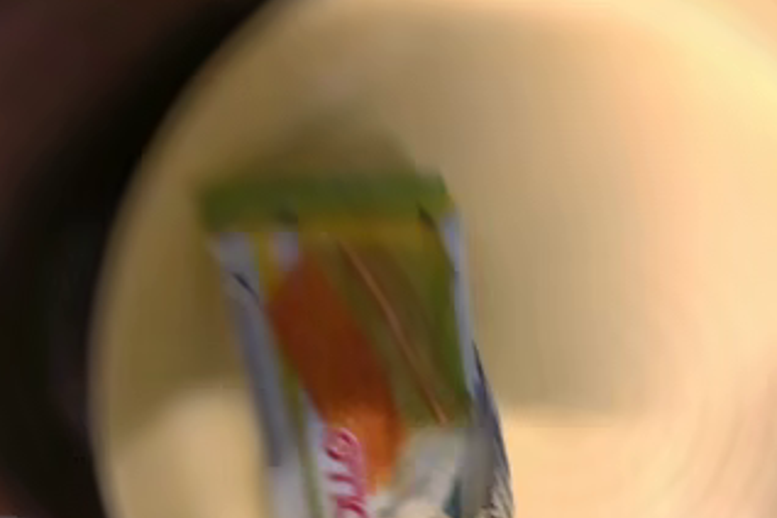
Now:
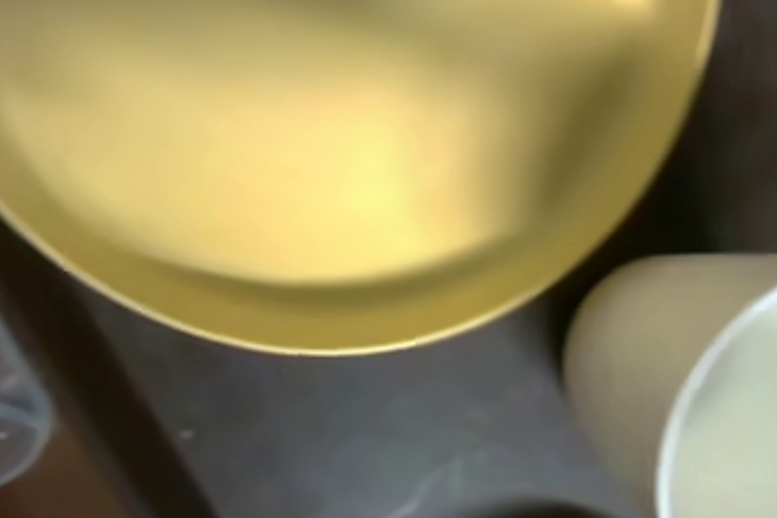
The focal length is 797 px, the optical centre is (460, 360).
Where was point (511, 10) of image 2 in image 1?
out of view
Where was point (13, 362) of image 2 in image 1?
out of view
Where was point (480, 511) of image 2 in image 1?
out of view
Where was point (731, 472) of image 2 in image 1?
out of view
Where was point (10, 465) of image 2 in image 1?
out of view
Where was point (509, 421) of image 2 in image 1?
out of view
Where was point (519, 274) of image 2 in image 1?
out of view
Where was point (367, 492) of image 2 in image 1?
out of view
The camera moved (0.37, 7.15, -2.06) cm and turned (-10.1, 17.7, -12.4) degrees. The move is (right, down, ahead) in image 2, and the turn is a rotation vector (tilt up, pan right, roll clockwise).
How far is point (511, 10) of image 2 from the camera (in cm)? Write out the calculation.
Same point in image 1: out of view, so can't triangulate
Depth by eye ~ 20.0 cm
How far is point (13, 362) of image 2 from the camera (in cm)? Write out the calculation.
Same point in image 1: out of view, so can't triangulate
Depth by eye ~ 19.4 cm
